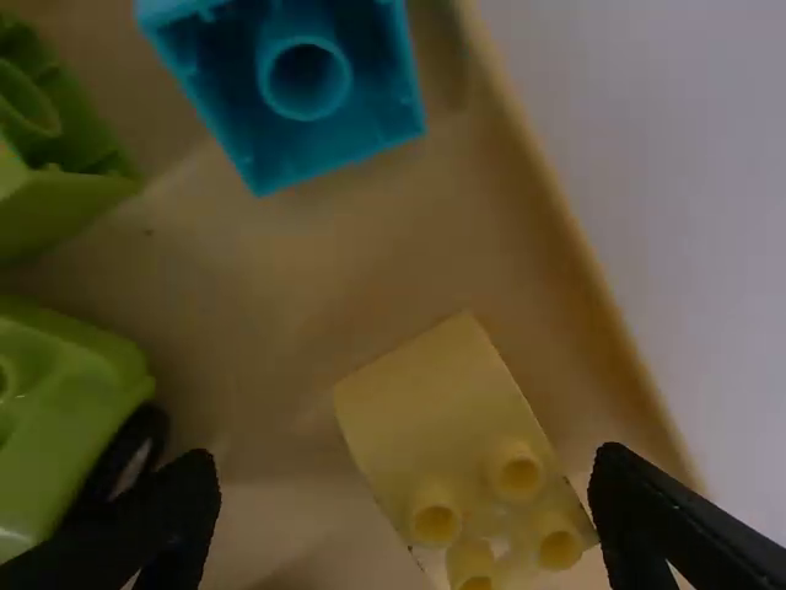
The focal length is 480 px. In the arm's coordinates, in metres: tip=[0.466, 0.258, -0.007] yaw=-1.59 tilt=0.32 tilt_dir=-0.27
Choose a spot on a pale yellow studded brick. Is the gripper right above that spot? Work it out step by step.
Pale yellow studded brick: at (429, 401)
Where the gripper would land: (405, 473)
Offset right in the image ≈ 0.004 m
Offset up in the image ≈ 0.015 m
Image right, in the arm's axes = (cos(yaw), sin(yaw)) = (cos(-1.59), sin(-1.59)) = (-0.019, -1.000)
Image up, in the arm's axes = (-sin(yaw), cos(yaw)) = (1.000, -0.019)
Move = offset right × image right + offset up × image up = 0.004 × (-0.019, -1.000) + 0.015 × (1.000, -0.019) = (0.015, -0.004) m
Target = tip + move = (0.466, 0.258) + (0.015, -0.004) = (0.481, 0.254) m
Distance to move = √(0.015² + (-0.004)²) = 0.016 m
Lined up (within 0.02 m)? 0.016 < 0.02, so yes
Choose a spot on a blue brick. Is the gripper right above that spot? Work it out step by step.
Blue brick: at (301, 87)
Where the gripper would land: (405, 473)
Offset right in the image ≈ -0.017 m
Offset up in the image ≈ 0.071 m
Image right, in the arm's axes = (cos(yaw), sin(yaw)) = (cos(-1.59), sin(-1.59)) = (-0.019, -1.000)
Image up, in the arm's axes = (-sin(yaw), cos(yaw)) = (1.000, -0.019)
Move = offset right × image right + offset up × image up = -0.017 × (-0.019, -1.000) + 0.071 × (1.000, -0.019) = (0.071, 0.016) m
Target = tip + move = (0.466, 0.258) + (0.071, 0.016) = (0.537, 0.274) m
Distance to move = √(0.071² + 0.016²) = 0.073 m
Lined up (within 0.02 m)? 0.073 ≥ 0.02, so no
